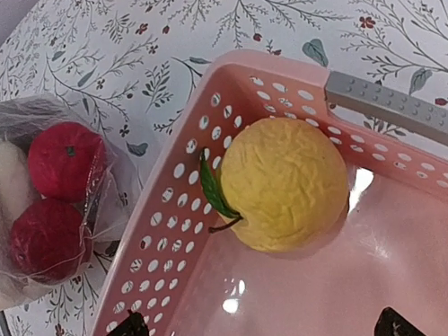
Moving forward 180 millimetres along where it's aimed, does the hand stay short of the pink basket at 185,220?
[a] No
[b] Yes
[a]
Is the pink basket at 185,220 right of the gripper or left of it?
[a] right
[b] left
[b]
